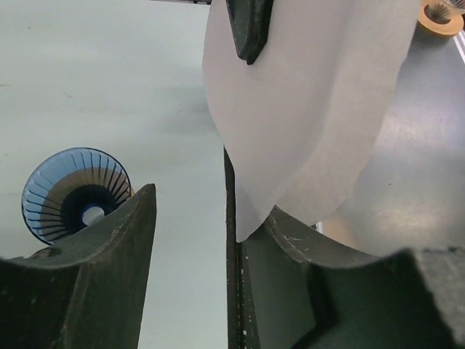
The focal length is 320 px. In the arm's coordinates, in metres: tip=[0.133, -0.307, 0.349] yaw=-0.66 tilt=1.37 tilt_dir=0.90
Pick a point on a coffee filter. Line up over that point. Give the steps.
Coffee filter: pixel (316, 76)
Spot straight below the gripper: (184, 280)
Error right in the image ~ 0.031 m
Error up in the image ~ 0.011 m
Image right, in the arm's axes = (cos(yaw), sin(yaw)) = (cos(-0.66), sin(-0.66)) = (0.790, -0.613)
Image up, in the arm's axes = (-sin(yaw), cos(yaw)) = (0.613, 0.790)
Move = error right * image right + error up * image up = 0.031 * (0.790, -0.613) + 0.011 * (0.613, 0.790) = (0.031, -0.010) m
New position = tip + move = (0.133, -0.307) + (0.031, -0.010) = (0.164, -0.317) m
Distance to move = sqrt(0.031**2 + (-0.010)**2) = 0.033 m
Lined up before the move (within 0.02 m)? 0.033 >= 0.02, so no
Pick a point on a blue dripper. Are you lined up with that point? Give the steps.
Blue dripper: pixel (76, 196)
Spot straight below the gripper: (184, 280)
Error right in the image ~ -0.121 m
Error up in the image ~ 0.068 m
Image right, in the arm's axes = (cos(yaw), sin(yaw)) = (cos(-0.66), sin(-0.66)) = (0.790, -0.613)
Image up, in the arm's axes = (-sin(yaw), cos(yaw)) = (0.613, 0.790)
Move = error right * image right + error up * image up = -0.121 * (0.790, -0.613) + 0.068 * (0.613, 0.790) = (-0.054, 0.128) m
New position = tip + move = (0.133, -0.307) + (-0.054, 0.128) = (0.079, -0.179) m
Distance to move = sqrt((-0.054)**2 + 0.128**2) = 0.139 m
Lined up (within 0.02 m)? 0.139 >= 0.02, so no
